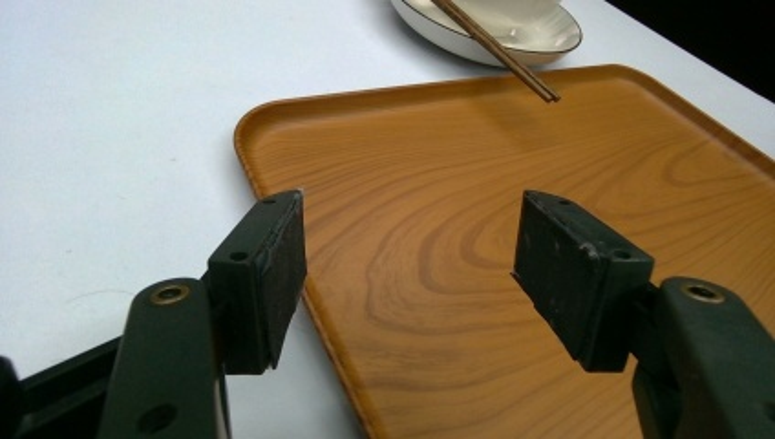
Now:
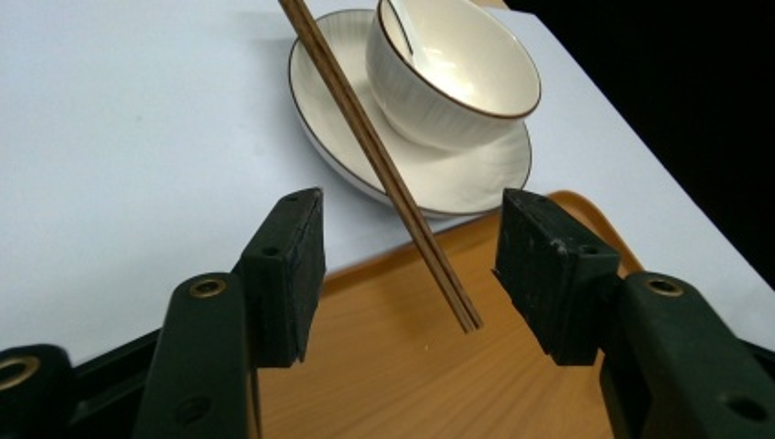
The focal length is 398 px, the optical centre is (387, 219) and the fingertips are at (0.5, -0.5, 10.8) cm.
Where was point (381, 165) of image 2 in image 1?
[464, 20]
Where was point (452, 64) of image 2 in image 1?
out of view
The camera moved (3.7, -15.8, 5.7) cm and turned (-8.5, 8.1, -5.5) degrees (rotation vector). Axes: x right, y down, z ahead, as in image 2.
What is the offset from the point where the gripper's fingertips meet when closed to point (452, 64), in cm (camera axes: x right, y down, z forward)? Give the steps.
Match in image 1: out of view, so can't triangulate
Estimated depth ≈ 27.6 cm
Right of the camera = (x - centre x) × depth / focal length = (452 - 387) × 27.6 / 398 = 4.5 cm
Down from the camera = (y - centre y) × depth / focal length = (64 - 219) × 27.6 / 398 = -10.7 cm
From the fingertips = (right, down, depth) - fingertips = (4.5, -10.7, 27.6) - (0.5, -0.5, 10.8) = (4.0, -10.2, 16.8) cm
Would closing now pinch that exact spot? no
